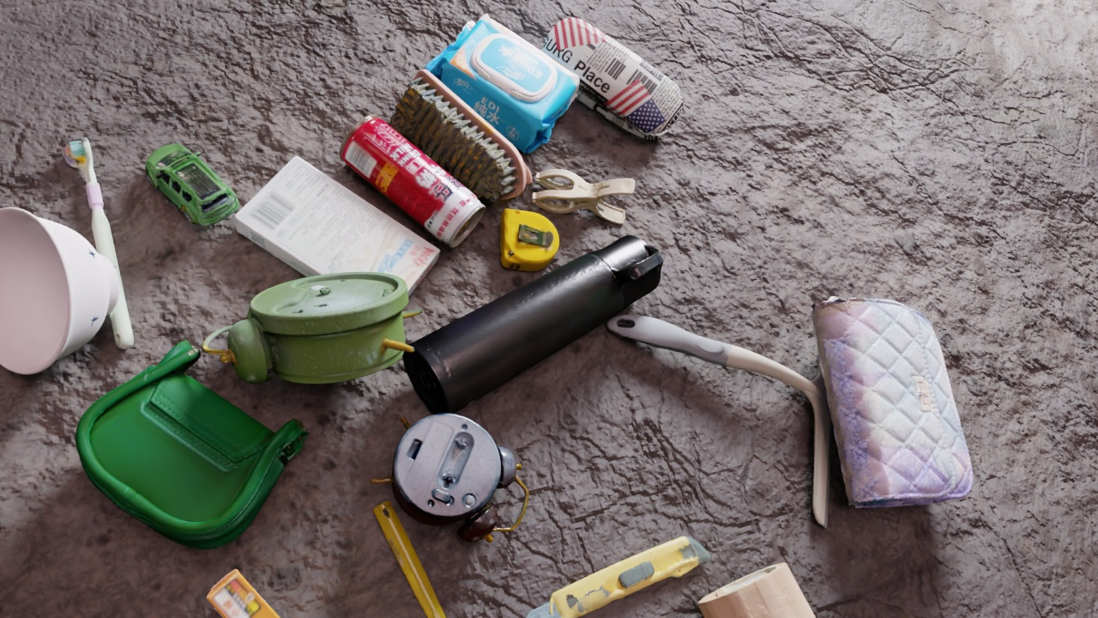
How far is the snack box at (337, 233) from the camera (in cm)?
69.0
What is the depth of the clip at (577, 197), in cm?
77.4
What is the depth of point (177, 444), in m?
0.533
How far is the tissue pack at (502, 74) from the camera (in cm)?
79.2
